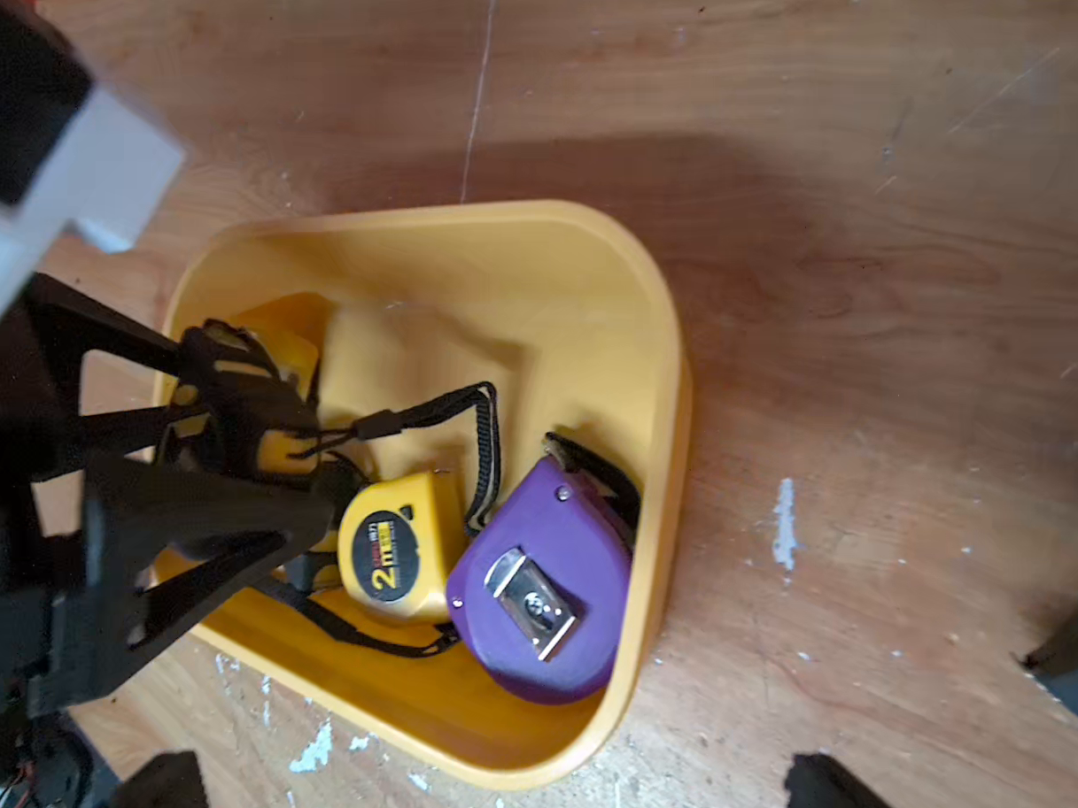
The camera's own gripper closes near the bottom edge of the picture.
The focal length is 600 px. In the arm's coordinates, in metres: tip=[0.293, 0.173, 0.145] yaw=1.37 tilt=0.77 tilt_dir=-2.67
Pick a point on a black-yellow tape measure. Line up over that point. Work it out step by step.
Black-yellow tape measure: at (236, 377)
Going straight down, the gripper lands at: (701, 649)
Error right in the picture ≈ -0.132 m
Error up in the picture ≈ 0.085 m
Picture right, in the arm's axes = (cos(yaw), sin(yaw)) = (cos(1.37), sin(1.37)) = (0.199, 0.980)
Picture up, in the arm's axes = (-sin(yaw), cos(yaw)) = (-0.980, 0.199)
Move = error right × picture right + error up × picture up = -0.132 × (0.199, 0.980) + 0.085 × (-0.980, 0.199) = (-0.110, -0.112) m
Goal = tip + move = (0.293, 0.173) + (-0.110, -0.112) = (0.183, 0.061) m
Length of the move = √((-0.110)² + (-0.112)²) = 0.157 m
Lined up before moving (within 0.02 m)? 0.157 ≥ 0.02, so no
